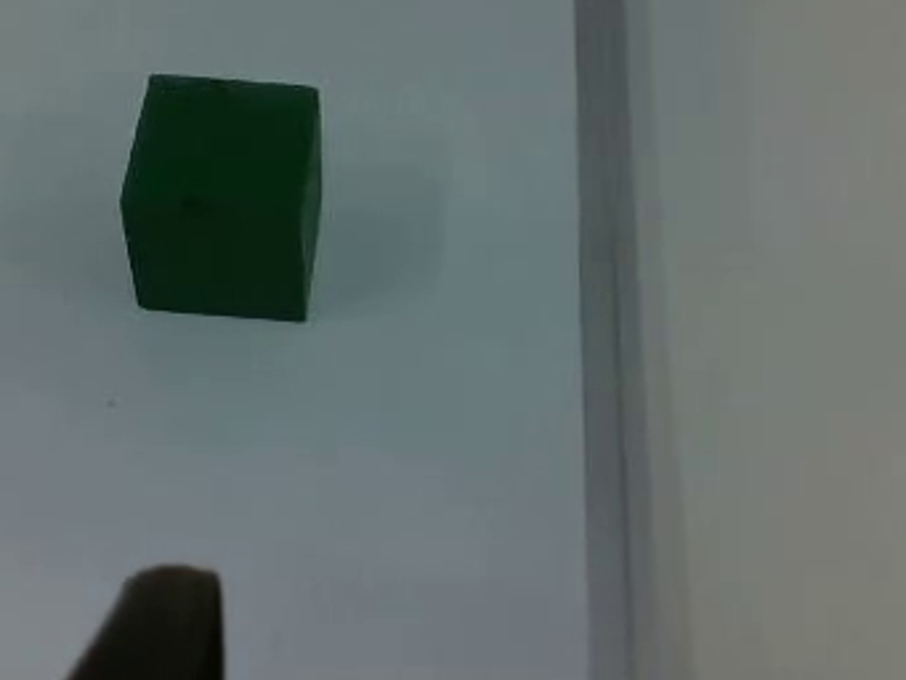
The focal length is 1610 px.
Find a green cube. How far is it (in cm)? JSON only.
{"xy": [221, 184], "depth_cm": 43.5}
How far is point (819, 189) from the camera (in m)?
0.497
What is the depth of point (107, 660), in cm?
10.1
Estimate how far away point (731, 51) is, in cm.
53.8
